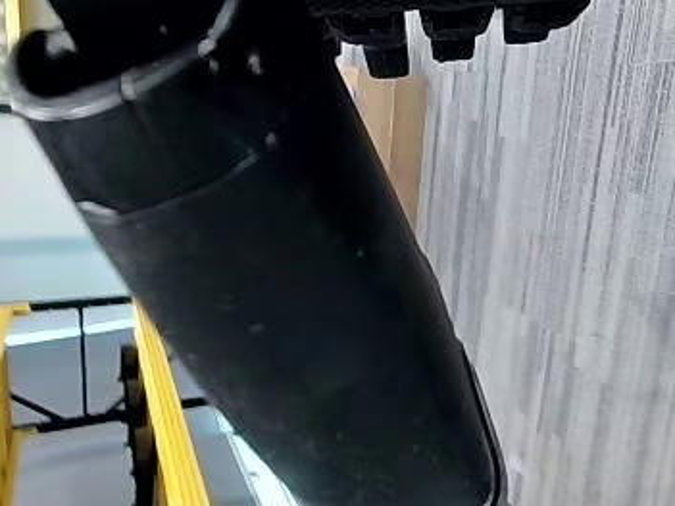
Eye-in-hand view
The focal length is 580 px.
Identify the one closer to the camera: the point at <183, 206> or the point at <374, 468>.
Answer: the point at <183, 206>
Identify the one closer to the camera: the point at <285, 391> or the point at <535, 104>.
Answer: the point at <285, 391>
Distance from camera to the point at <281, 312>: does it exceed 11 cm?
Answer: no
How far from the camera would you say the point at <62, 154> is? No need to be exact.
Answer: around 6 cm
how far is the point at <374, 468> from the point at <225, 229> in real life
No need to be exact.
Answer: around 4 cm
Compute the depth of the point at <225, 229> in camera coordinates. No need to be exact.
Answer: around 6 cm
